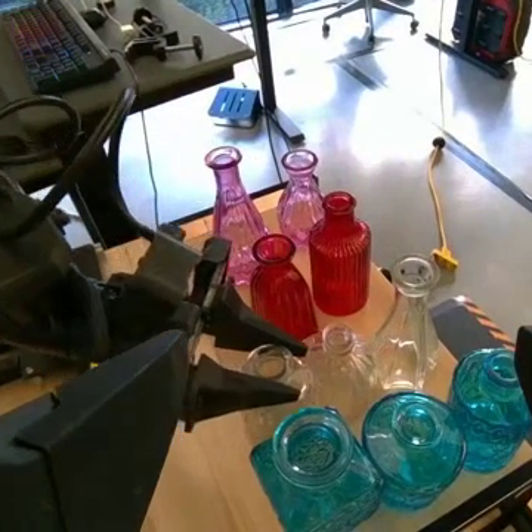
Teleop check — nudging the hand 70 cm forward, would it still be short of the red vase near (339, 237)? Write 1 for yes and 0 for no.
0
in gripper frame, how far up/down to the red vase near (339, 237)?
down: 7.0 cm
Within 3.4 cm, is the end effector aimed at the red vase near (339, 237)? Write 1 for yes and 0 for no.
0
